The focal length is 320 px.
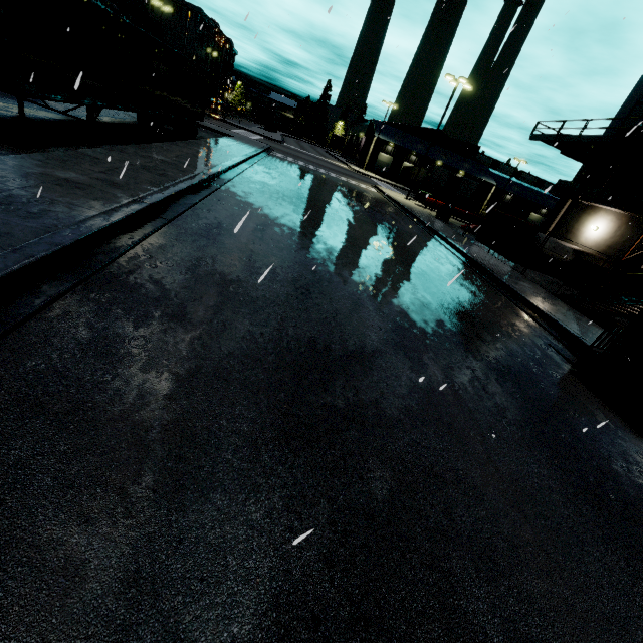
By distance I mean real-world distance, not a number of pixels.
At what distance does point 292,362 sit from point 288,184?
587 inches

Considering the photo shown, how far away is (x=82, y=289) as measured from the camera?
161 inches

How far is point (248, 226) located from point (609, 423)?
28.9 feet

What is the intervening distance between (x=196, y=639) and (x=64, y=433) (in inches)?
69.3

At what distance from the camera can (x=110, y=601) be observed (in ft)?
6.05

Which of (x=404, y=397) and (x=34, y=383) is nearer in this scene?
(x=34, y=383)

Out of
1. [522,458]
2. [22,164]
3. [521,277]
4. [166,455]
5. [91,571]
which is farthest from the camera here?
[521,277]

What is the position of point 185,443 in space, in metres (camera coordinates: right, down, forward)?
(-1.19, 1.06, 2.80)

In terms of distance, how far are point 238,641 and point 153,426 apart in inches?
66.1

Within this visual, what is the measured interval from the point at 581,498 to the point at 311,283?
5266 mm

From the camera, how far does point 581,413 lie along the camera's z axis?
5773 mm

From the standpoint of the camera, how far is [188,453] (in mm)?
2736

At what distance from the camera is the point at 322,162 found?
1620 inches

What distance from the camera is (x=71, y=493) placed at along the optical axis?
7.29ft

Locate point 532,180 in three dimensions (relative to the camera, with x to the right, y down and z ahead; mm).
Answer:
(47527, -31722, 72250)

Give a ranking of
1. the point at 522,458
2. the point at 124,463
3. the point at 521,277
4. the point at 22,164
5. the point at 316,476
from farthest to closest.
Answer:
the point at 521,277 > the point at 22,164 > the point at 522,458 > the point at 316,476 > the point at 124,463

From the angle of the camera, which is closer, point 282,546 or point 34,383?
point 282,546

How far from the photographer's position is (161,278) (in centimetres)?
494

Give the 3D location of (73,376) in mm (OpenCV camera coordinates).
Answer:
(-2314, 512, 3004)

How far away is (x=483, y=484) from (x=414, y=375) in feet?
5.83

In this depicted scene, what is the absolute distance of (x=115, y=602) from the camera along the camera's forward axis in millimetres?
1847

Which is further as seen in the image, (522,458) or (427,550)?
(522,458)

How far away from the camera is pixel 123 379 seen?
10.4 ft
